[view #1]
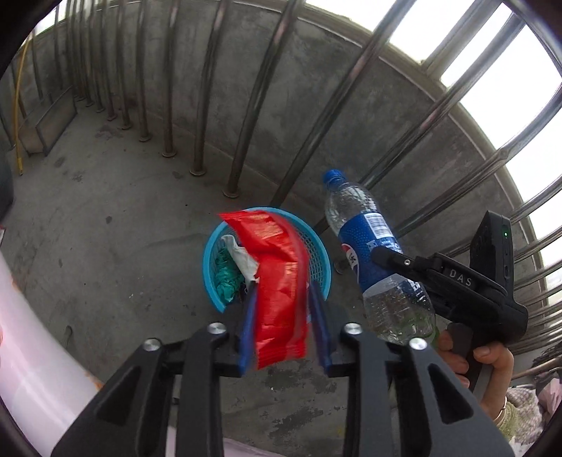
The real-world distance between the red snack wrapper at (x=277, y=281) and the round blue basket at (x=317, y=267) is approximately 35 cm.
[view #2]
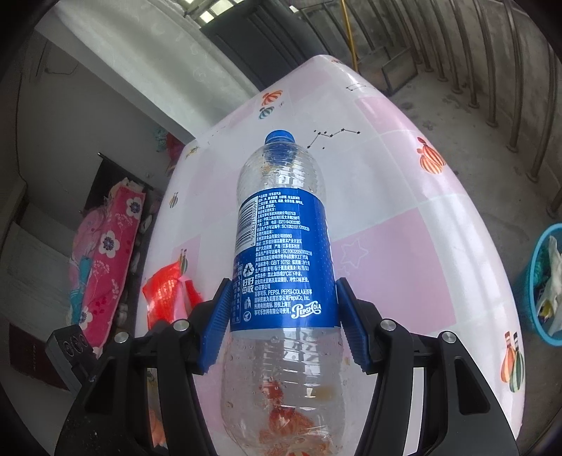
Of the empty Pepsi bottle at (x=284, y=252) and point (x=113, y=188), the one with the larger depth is point (x=113, y=188).
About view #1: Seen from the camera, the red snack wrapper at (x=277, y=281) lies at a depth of 12 cm.
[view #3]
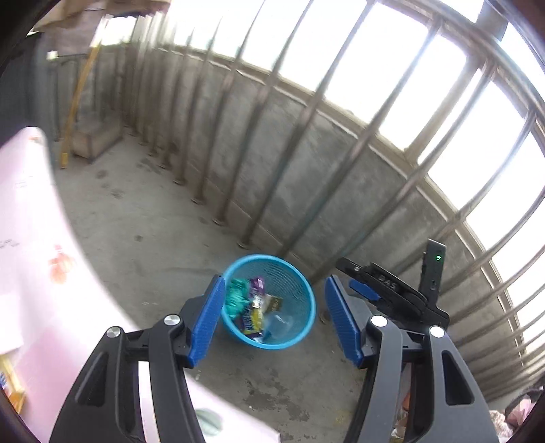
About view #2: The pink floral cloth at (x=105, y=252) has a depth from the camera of 150 cm.
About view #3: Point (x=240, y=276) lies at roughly 57 cm from the camera.
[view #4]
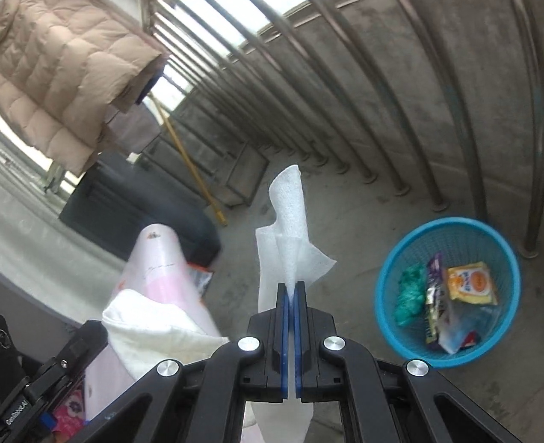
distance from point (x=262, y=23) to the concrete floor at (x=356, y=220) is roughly 68 cm
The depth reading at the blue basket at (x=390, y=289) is 43 cm.
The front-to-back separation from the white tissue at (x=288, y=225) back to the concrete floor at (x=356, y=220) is 72 cm.
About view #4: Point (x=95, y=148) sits 79 cm from the camera.
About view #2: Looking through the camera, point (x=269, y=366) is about 8 cm away.
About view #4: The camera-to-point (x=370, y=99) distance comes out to 63 cm.
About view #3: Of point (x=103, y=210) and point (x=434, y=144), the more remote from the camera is point (x=103, y=210).
